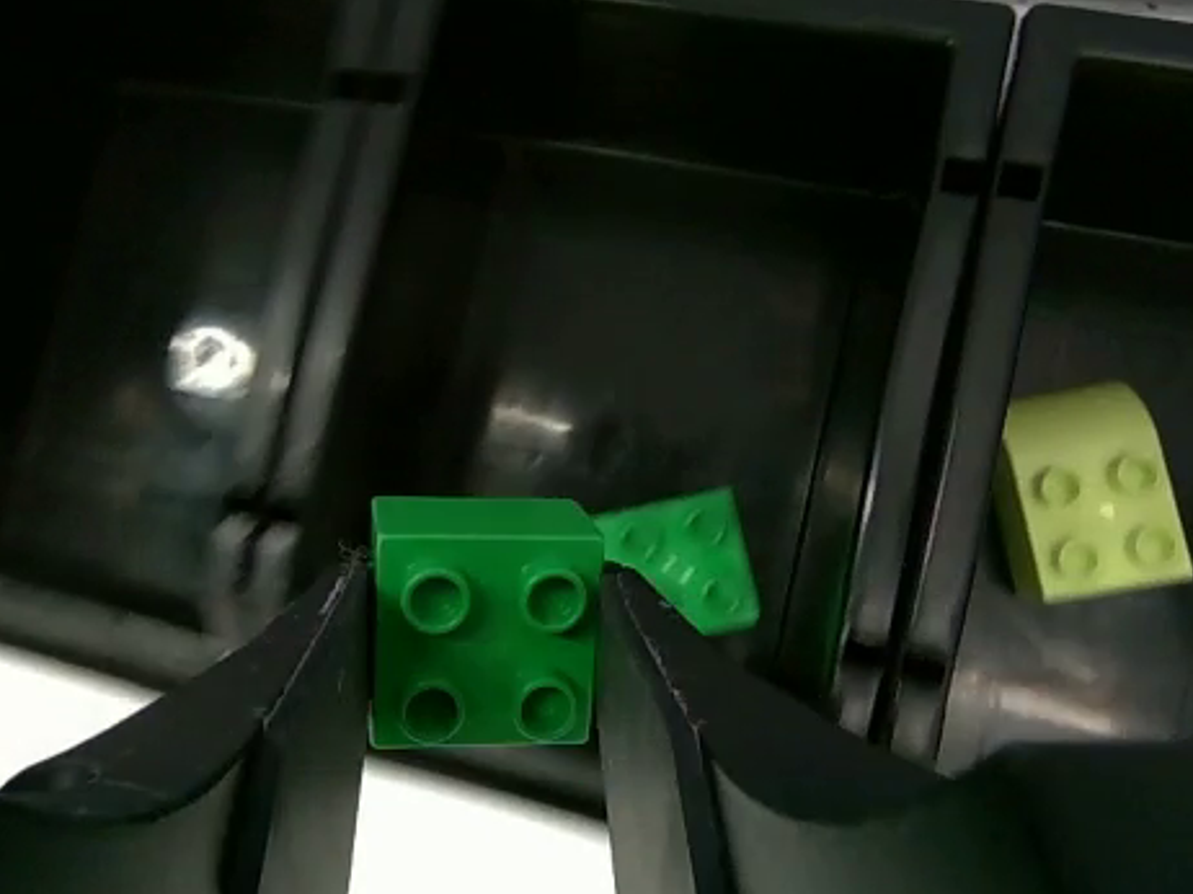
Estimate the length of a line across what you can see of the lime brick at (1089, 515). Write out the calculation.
Actual span ≈ 4.6 cm
Opposite edges: (1065, 392), (1106, 595)
Span in the image = √((1106 − 1065)² + (595 − 392)²) = 207 px
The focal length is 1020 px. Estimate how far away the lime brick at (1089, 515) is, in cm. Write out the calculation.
Depth = focal length × actual span ÷ span in the image = 1020 × 4.6 ÷ 207 = 22.7 cm
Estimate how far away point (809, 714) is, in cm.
9.0
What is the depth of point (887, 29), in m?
0.191
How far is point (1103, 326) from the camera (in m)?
0.246
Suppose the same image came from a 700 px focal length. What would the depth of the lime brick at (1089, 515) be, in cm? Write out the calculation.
Depth = focal length × actual span ÷ span in the image = 700 × 4.6 ÷ 207 = 15.6 cm
